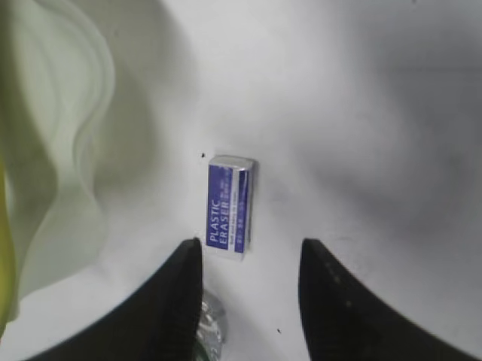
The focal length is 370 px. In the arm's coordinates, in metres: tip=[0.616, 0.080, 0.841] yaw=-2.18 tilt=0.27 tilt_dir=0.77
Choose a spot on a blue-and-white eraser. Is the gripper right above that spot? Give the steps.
Blue-and-white eraser: at (230, 184)
Spot straight below the gripper: (284, 187)
Gap right in the picture ≈ -0.026 m
Gap up in the picture ≈ 0.002 m
Picture right, in the arm's axes = (cos(yaw), sin(yaw)) = (cos(-2.18), sin(-2.18)) = (-0.572, -0.820)
Picture up, in the arm's axes = (-sin(yaw), cos(yaw)) = (0.820, -0.572)
Move = gap right * picture right + gap up * picture up = -0.026 * (-0.572, -0.820) + 0.002 * (0.820, -0.572) = (0.017, 0.020) m
New position = tip + move = (0.616, 0.080) + (0.017, 0.020) = (0.633, 0.100) m
Length of the move = sqrt(0.017^2 + 0.020^2) = 0.026 m
Lined up (within 0.02 m)? 0.026 >= 0.02, so no
